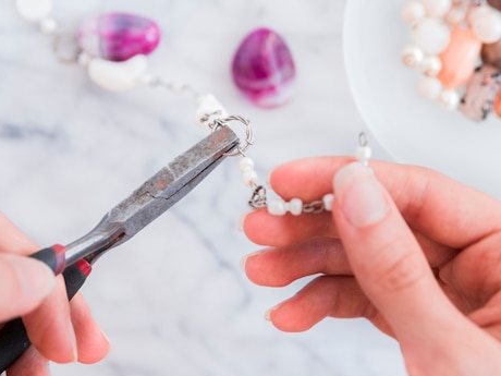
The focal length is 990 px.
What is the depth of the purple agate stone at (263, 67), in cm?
32.8
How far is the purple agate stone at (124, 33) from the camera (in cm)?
33.1
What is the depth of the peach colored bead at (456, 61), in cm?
32.8
